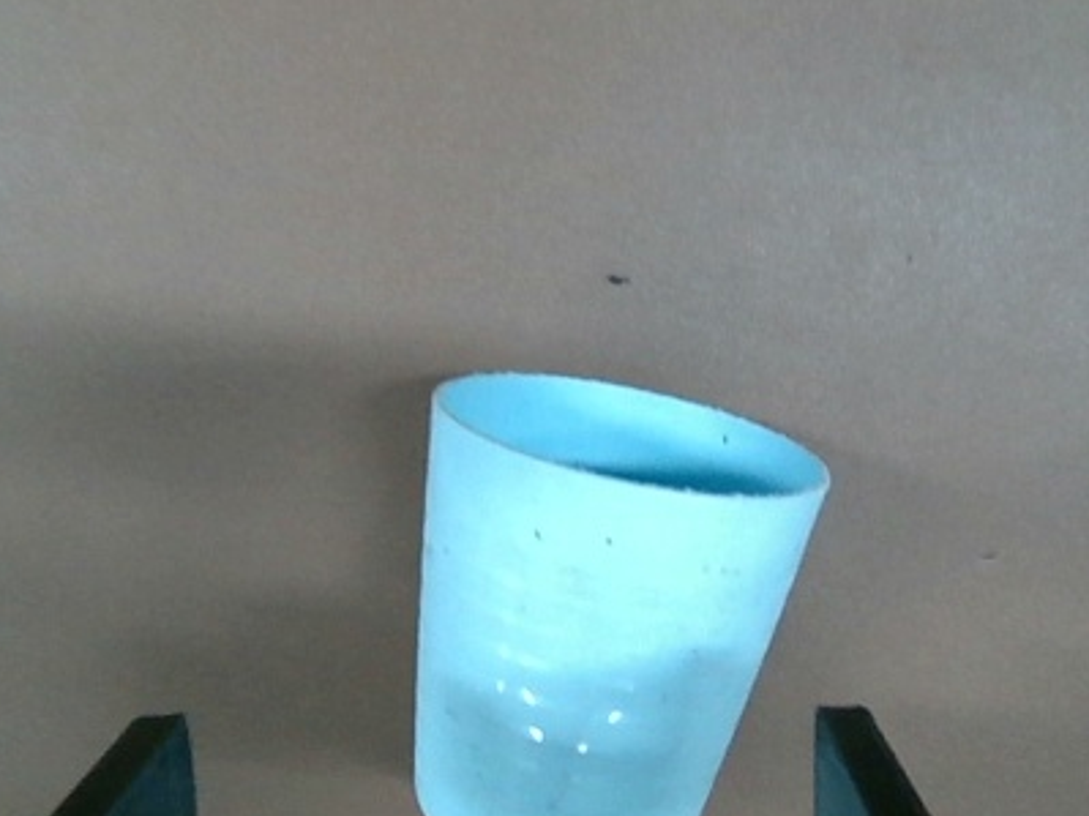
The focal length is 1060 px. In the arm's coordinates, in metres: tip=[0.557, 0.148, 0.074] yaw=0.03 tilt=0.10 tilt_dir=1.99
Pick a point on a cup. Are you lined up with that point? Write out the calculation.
Cup: at (610, 631)
Spot straight below the gripper: (512, 704)
Gap right in the image ≈ 0.016 m
Gap up in the image ≈ 0.014 m
Image right, in the arm's axes = (cos(yaw), sin(yaw)) = (cos(0.03), sin(0.03)) = (1.000, 0.030)
Image up, in the arm's axes = (-sin(yaw), cos(yaw)) = (-0.030, 1.000)
Move = gap right × image right + gap up × image up = 0.016 × (1.000, 0.030) + 0.014 × (-0.030, 1.000) = (0.016, 0.014) m
Goal = tip + move = (0.557, 0.148) + (0.016, 0.014) = (0.573, 0.162) m
Length of the move = √(0.016² + 0.014²) = 0.021 m
Lined up (within 0.02 m)? 0.021 ≥ 0.02, so no
